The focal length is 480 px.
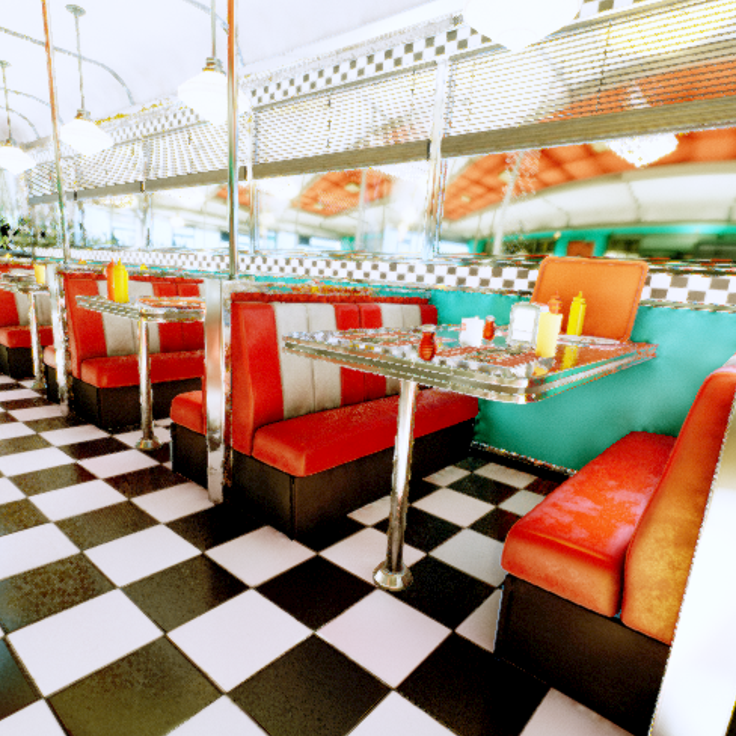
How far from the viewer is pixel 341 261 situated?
12.9 feet

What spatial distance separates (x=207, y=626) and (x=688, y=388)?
8.08ft

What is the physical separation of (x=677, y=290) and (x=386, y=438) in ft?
5.41

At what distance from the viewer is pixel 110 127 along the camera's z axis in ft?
19.9

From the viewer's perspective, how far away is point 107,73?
216 inches

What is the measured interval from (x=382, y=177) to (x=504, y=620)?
3.10m

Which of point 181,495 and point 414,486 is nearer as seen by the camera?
point 181,495

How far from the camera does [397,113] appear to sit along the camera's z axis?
3501 mm

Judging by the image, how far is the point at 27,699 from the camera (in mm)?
1244

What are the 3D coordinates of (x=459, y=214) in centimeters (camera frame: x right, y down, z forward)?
(61, -100, 325)

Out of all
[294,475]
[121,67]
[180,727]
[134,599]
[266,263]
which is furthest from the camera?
[121,67]

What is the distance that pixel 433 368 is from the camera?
140 cm

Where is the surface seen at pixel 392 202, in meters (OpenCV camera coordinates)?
(0.19, -1.18, 3.59)

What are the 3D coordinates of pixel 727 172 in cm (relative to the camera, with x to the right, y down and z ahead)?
(170, -91, 231)

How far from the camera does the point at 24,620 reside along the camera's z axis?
5.02ft

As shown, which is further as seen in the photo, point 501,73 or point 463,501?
point 501,73

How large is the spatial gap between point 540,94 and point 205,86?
192 cm

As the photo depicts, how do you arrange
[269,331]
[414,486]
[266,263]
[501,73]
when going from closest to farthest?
[269,331], [414,486], [501,73], [266,263]

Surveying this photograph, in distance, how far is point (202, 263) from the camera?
17.1 feet

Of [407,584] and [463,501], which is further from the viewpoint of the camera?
[463,501]

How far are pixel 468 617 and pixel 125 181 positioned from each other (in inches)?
248

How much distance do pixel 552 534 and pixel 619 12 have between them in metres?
2.62

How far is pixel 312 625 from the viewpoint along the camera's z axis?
61.9 inches
